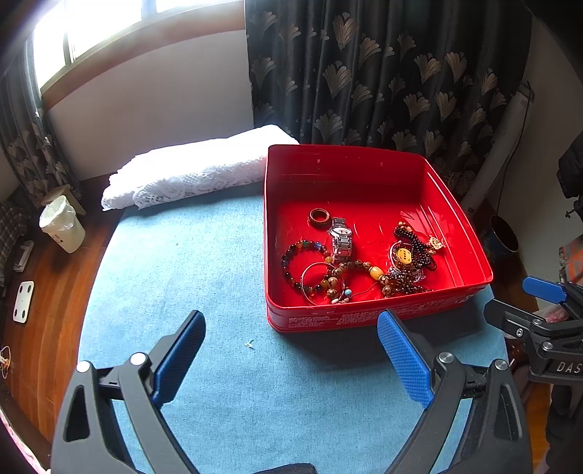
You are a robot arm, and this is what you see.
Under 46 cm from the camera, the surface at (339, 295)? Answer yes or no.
yes
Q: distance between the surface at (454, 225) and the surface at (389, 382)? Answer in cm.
21.7 cm
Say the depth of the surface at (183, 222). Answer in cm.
28.3 cm
